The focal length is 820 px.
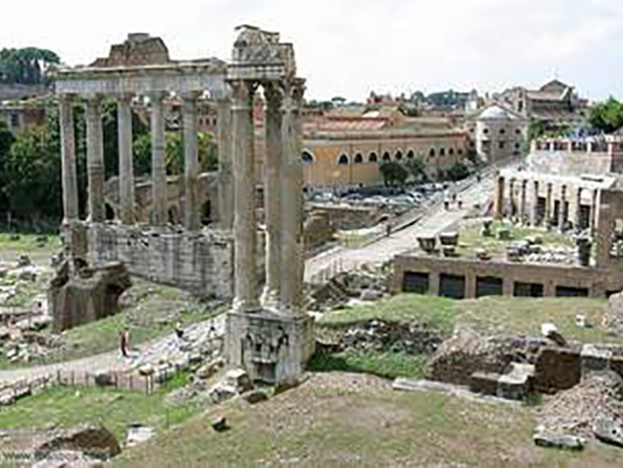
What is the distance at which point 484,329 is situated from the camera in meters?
21.2

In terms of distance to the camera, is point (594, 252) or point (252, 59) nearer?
point (252, 59)

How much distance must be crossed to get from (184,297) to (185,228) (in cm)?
392

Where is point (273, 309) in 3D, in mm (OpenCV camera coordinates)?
(-1020, 2025, 21849)

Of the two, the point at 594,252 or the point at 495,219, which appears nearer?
the point at 594,252

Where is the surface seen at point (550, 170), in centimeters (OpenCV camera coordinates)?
(1508, -402, 5184)

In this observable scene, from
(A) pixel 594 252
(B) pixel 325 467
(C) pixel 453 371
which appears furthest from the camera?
(A) pixel 594 252

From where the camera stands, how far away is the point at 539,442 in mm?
14681

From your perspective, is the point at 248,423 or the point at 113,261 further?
the point at 113,261

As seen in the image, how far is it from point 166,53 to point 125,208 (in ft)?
24.3

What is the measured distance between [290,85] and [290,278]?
16.4 feet

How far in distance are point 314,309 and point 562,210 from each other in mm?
22753

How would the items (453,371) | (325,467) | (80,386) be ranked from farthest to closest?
(80,386) → (453,371) → (325,467)

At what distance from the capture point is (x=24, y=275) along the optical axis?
4731cm

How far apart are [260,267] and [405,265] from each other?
7.07 meters

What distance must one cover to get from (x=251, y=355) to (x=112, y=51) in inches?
851

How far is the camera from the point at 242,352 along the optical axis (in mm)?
21730

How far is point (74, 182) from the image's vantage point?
40.0 meters

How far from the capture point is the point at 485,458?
14153mm

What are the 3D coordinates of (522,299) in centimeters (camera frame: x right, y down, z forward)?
(651, 203, 2536)

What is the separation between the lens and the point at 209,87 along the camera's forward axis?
114 ft

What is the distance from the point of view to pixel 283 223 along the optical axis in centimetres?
2146

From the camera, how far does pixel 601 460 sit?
13.8 meters
